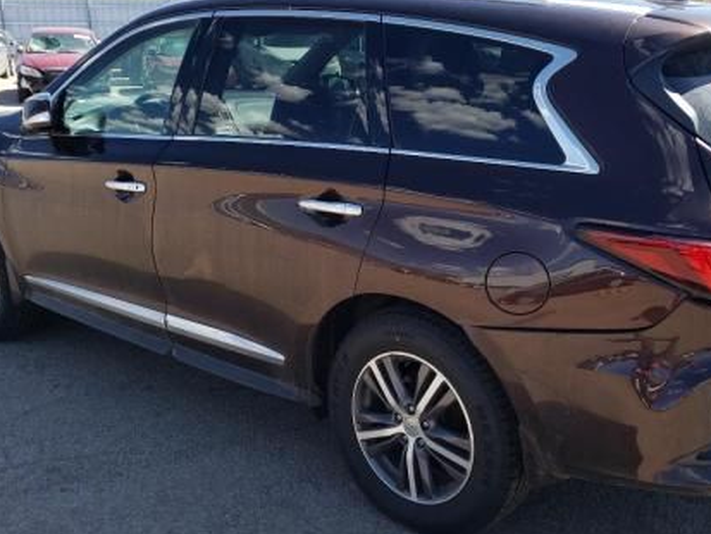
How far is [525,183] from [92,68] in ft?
8.31

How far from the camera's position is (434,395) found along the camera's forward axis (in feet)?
10.7

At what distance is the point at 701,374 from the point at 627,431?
286mm

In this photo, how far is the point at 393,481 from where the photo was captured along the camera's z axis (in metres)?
3.47

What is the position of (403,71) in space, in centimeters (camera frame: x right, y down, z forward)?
(17, -70, 335)

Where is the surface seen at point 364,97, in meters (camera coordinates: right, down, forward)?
(0.03, -0.62, 3.44)

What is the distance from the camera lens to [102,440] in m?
4.20

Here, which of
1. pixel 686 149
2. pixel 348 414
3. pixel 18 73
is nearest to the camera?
pixel 686 149

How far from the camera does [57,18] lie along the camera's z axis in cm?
3739

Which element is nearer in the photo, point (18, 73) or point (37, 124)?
point (37, 124)

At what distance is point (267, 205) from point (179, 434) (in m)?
1.26

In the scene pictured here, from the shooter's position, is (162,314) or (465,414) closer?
(465,414)

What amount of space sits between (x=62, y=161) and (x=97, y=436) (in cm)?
133

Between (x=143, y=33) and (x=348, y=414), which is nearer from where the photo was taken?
(x=348, y=414)

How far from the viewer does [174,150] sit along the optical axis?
13.1 ft

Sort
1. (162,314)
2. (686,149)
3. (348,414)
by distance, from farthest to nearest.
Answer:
(162,314)
(348,414)
(686,149)

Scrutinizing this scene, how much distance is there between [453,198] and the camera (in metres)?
3.05

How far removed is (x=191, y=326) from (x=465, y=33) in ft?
5.68

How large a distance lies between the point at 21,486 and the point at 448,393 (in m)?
1.79

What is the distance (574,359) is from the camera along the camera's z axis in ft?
9.27

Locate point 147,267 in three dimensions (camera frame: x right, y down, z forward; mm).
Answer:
(-915, 3, 4183)

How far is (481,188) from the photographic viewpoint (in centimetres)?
300

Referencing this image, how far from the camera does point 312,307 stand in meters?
3.51
